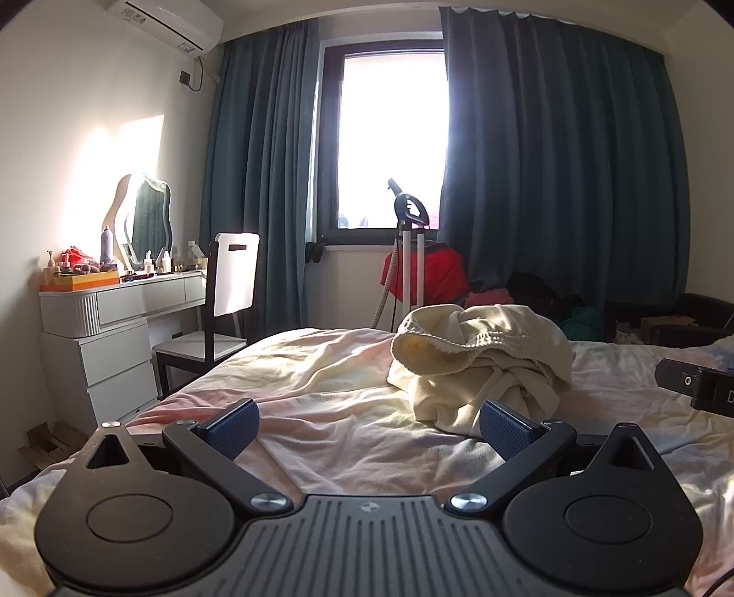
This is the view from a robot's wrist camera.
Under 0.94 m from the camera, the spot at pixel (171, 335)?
No
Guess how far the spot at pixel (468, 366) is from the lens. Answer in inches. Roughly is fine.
About 21 in
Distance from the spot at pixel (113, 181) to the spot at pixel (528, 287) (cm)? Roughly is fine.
About 229 cm
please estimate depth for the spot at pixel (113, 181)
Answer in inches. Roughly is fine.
About 53 in
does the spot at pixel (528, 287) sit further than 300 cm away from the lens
No
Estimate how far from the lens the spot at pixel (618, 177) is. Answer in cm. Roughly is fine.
About 144 cm
